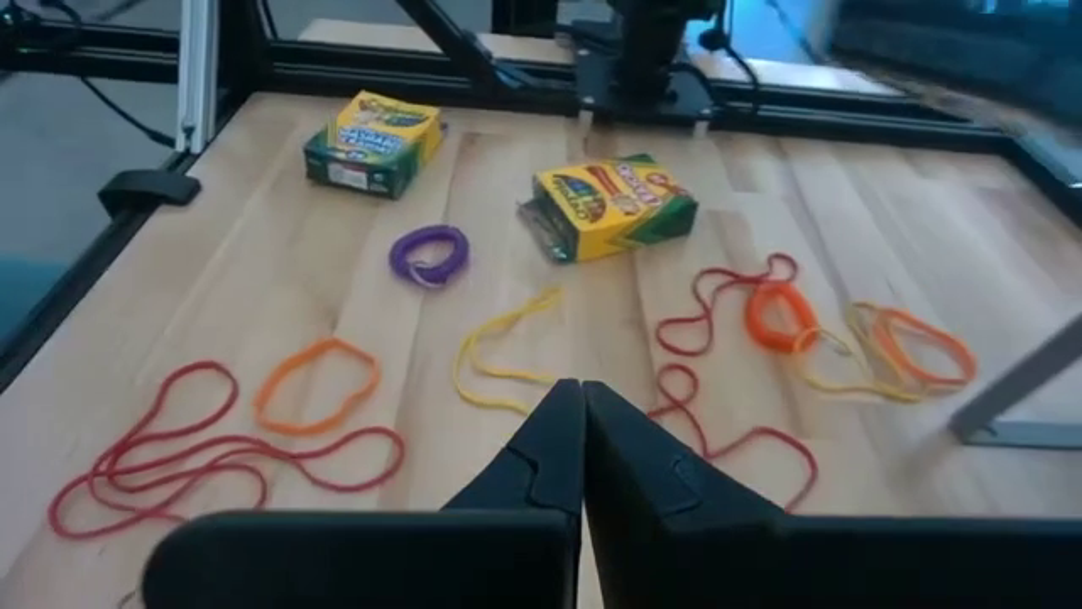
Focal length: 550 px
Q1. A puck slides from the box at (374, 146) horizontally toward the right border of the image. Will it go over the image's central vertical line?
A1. yes

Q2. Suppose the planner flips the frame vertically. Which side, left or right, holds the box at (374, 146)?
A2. left

